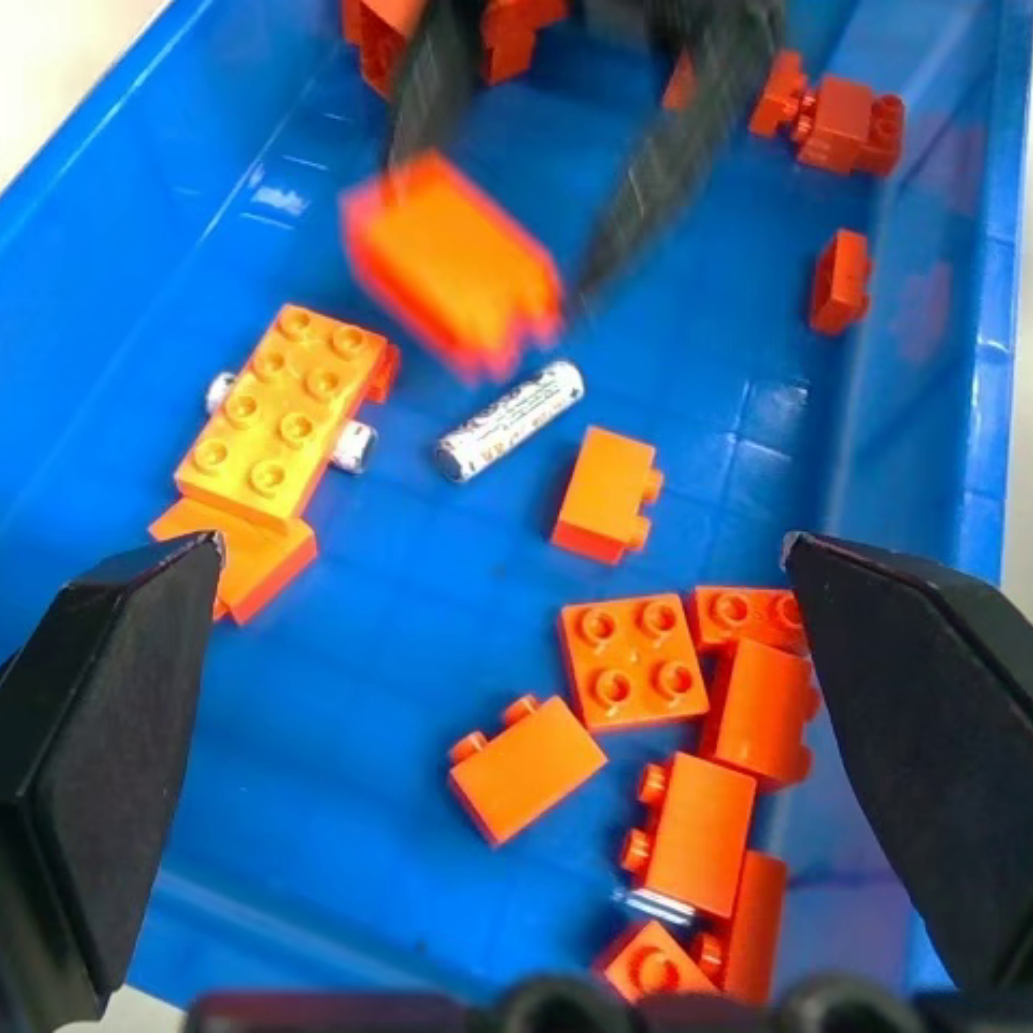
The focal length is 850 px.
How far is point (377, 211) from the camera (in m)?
0.172
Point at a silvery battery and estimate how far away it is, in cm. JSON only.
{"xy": [506, 418], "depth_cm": 21.6}
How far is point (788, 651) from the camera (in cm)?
19.7
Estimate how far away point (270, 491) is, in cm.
19.1
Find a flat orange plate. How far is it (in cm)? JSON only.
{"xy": [285, 414], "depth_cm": 20.4}
